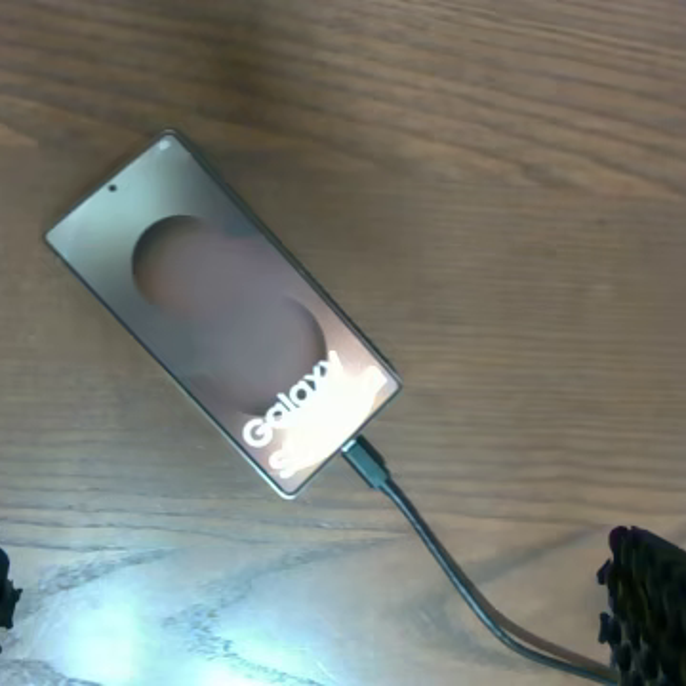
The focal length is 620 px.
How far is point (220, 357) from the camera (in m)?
0.280
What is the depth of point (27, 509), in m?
0.265
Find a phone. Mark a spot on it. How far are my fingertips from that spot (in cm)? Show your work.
Where the fingertips would meet: at (311, 563), depth ≈ 9.5 cm
Phone: at (162, 241), depth ≈ 27.6 cm
Ahead = object depth − fingertip depth = 27.6 − 9.5 = 18.1 cm
Right of the fingertips ≈ -6.8 cm
Down from the fingertips ≈ -8.0 cm
Total distance = √(ahead² + right² + down²) = √(18.1² + (-6.8)² + (-8.0)²) = 20.9 cm
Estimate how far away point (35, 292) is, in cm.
27.1
